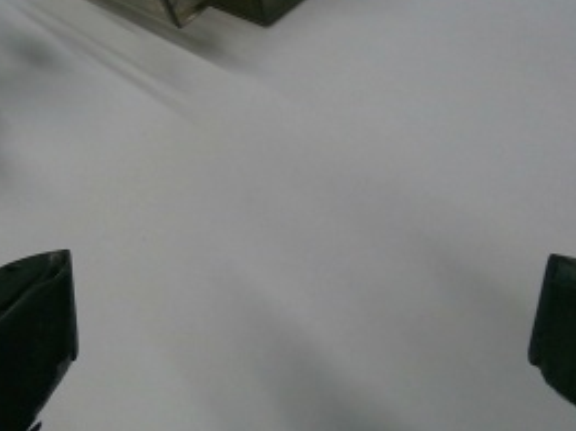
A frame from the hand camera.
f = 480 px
* **3D dist the point at column 336, row 427 to the point at column 73, row 60:** 30.5 centimetres
* **excess range of the point at column 563, row 88 relative to the point at column 336, row 427:** 7.1 centimetres
* **the point at column 517, row 191 observed depth:** 20.3 centimetres
* **the point at column 563, row 33 depth estimate:** 25.3 centimetres
* **the point at column 316, row 25 z distance from camera:** 30.2 centimetres
